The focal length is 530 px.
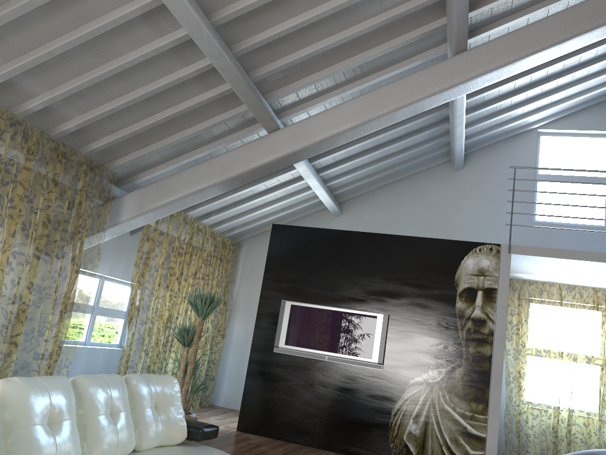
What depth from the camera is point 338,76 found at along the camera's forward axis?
5.35 m

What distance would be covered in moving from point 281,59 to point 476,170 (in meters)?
4.36

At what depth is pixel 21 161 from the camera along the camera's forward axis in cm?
798

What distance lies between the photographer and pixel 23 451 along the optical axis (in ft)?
7.01

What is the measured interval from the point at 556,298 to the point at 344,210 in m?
6.70

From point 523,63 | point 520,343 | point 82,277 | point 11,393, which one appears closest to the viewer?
point 11,393

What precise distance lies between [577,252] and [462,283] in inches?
50.6

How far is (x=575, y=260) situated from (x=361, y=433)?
10.1 feet

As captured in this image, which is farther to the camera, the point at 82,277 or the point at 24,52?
the point at 82,277

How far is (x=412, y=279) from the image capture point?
6.24m

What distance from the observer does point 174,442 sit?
3.26 metres

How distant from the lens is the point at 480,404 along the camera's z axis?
18.7ft

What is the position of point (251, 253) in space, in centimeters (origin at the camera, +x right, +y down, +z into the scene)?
(-85, 42, 873)

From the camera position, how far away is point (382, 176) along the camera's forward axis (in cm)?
814

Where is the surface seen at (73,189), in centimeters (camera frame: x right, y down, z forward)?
(-433, -72, 993)

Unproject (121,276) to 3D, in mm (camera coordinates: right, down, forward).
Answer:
(-2486, 667, 7215)

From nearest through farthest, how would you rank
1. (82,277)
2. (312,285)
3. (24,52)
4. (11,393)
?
(11,393) < (24,52) < (312,285) < (82,277)

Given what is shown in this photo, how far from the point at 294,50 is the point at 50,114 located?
224 cm

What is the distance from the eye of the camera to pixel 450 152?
776 centimetres

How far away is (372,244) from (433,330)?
1.25 m

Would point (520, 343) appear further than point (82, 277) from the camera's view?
Yes

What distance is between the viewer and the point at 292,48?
4732 millimetres
